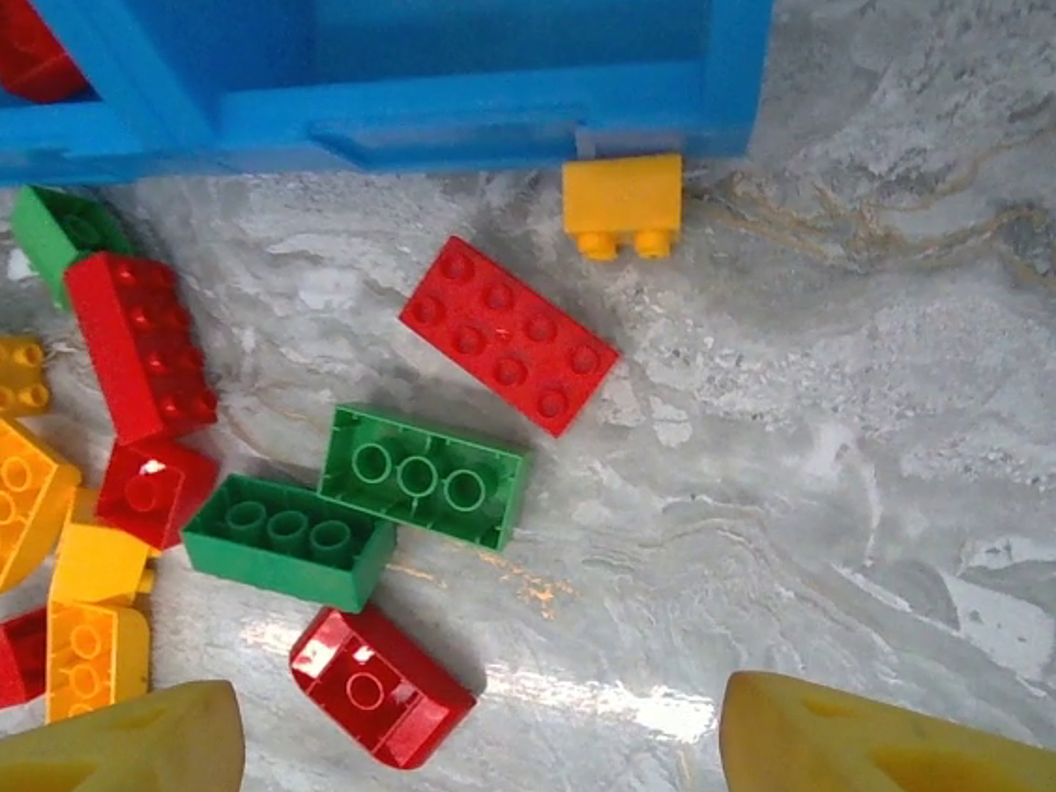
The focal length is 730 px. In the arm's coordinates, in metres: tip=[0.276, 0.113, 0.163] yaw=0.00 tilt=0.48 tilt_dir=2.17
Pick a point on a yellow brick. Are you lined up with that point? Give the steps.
Yellow brick: pixel (622, 205)
Spot straight below the gripper: (610, 517)
Gap right in the image: about 0.008 m
Gap up in the image: about 0.091 m
Image right, in the arm's axes = (cos(yaw), sin(yaw)) = (cos(0.00), sin(0.00)) = (1.000, 0.000)
Image up, in the arm's axes = (-sin(yaw), cos(yaw)) = (0.000, 1.000)
Move = gap right * image right + gap up * image up = 0.008 * (1.000, 0.000) + 0.091 * (0.000, 1.000) = (0.008, 0.091) m
Goal = tip + move = (0.276, 0.113) + (0.008, 0.091) = (0.284, 0.204) m
Distance to move = sqrt(0.008^2 + 0.091^2) = 0.091 m
Lined up (within 0.02 m)? 0.091 >= 0.02, so no
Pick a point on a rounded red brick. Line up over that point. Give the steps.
Rounded red brick: pixel (373, 688)
Spot straight below the gripper: (610, 517)
Gap right in the image: about -0.080 m
Gap up in the image: about -0.059 m
Image right, in the arm's axes = (cos(yaw), sin(yaw)) = (cos(0.00), sin(0.00)) = (1.000, 0.000)
Image up, in the arm's axes = (-sin(yaw), cos(yaw)) = (0.000, 1.000)
Move = gap right * image right + gap up * image up = -0.080 * (1.000, 0.000) + (-0.059) * (0.000, 1.000) = (-0.080, -0.059) m
Goal = tip + move = (0.276, 0.113) + (-0.080, -0.059) = (0.196, 0.054) m
Distance to move = sqrt((-0.080)^2 + (-0.059)^2) = 0.099 m
Already lined up (within 0.02 m)? 0.099 >= 0.02, so no
